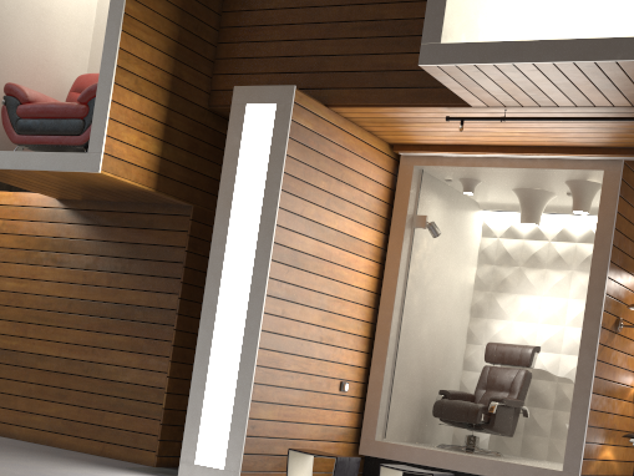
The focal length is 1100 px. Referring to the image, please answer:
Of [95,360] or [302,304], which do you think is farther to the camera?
[95,360]

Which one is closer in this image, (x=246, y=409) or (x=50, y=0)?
(x=246, y=409)

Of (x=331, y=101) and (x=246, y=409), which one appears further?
(x=331, y=101)

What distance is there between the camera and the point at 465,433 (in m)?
10.9

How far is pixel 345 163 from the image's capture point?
9.23 m

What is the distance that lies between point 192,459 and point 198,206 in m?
2.26

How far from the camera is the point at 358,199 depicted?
371 inches

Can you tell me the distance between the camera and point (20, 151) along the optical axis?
9320 mm

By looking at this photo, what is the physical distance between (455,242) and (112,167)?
11.9 feet

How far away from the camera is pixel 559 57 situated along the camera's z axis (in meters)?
6.98

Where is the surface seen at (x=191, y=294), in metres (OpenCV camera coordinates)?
(-1.07, 0.49, 9.47)

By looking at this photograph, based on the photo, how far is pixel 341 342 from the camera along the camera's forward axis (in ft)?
30.6

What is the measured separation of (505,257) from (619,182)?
2323 mm

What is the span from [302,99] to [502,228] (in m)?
3.34

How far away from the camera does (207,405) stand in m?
8.40

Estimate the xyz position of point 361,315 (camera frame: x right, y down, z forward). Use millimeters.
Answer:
(390, 677, 9593)

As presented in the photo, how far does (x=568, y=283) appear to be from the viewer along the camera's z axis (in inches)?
420

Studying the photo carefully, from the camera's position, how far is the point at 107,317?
9711 millimetres

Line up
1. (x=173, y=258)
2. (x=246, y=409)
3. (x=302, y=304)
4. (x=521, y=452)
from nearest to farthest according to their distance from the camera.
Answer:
(x=246, y=409), (x=302, y=304), (x=173, y=258), (x=521, y=452)

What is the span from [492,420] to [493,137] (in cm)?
254

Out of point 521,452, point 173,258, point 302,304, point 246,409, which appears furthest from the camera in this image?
point 521,452

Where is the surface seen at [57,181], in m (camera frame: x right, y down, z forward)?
(-2.11, -0.45, 9.22)

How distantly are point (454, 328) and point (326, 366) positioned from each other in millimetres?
2112
